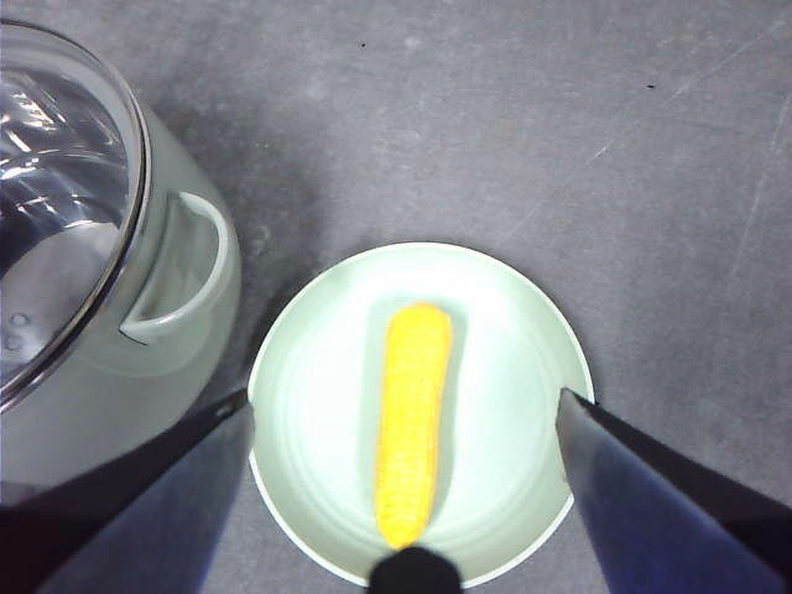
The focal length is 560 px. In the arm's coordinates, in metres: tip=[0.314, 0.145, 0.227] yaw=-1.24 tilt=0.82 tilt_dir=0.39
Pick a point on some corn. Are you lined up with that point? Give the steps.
Corn: at (418, 333)
Spot straight below the gripper: (420, 491)
Gap right in the picture ≈ -0.001 m
Gap up in the picture ≈ 0.085 m
Picture right, in the arm's axes = (cos(yaw), sin(yaw)) = (cos(-1.24), sin(-1.24)) = (0.325, -0.946)
Picture up, in the arm's axes = (-sin(yaw), cos(yaw)) = (0.946, 0.325)
Move = gap right · picture right + gap up · picture up = -0.001 · (0.325, -0.946) + 0.085 · (0.946, 0.325) = (0.080, 0.029) m
Target = tip + move = (0.314, 0.145) + (0.080, 0.029) = (0.394, 0.174) m
Distance to move = √(0.080² + 0.029²) = 0.085 m
Lined up (within 0.02 m)? 0.085 ≥ 0.02, so no
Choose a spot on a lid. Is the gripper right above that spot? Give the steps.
Lid: at (69, 124)
Spot straight below the gripper: (420, 491)
Gap right in the picture ≈ -0.208 m
Gap up in the picture ≈ 0.199 m
Picture right, in the arm's axes = (cos(yaw), sin(yaw)) = (cos(-1.24), sin(-1.24)) = (0.325, -0.946)
Picture up, in the arm's axes = (-sin(yaw), cos(yaw)) = (0.946, 0.325)
Move = gap right · picture right + gap up · picture up = -0.208 · (0.325, -0.946) + 0.199 · (0.946, 0.325) = (0.121, 0.261) m
Target = tip + move = (0.314, 0.145) + (0.121, 0.261) = (0.435, 0.406) m
Distance to move = √(0.121² + 0.261²) = 0.288 m
Lined up (within 0.02 m)? 0.288 ≥ 0.02, so no
